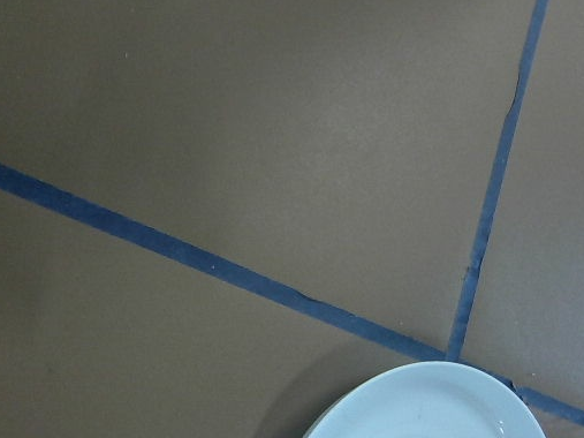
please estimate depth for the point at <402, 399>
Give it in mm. 278 millimetres.
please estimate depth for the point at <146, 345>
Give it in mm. 237 millimetres.
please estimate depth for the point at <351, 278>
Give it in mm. 284 millimetres.
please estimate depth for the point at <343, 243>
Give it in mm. 285 millimetres.
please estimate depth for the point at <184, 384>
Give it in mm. 242 millimetres.
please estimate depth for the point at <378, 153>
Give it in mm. 300 millimetres.
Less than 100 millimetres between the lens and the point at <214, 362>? No.
